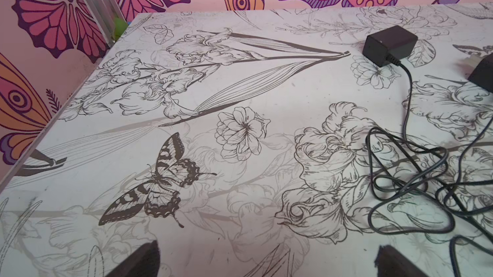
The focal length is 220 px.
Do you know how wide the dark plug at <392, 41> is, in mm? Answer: 37 mm
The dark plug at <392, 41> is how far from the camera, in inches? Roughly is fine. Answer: 10 in
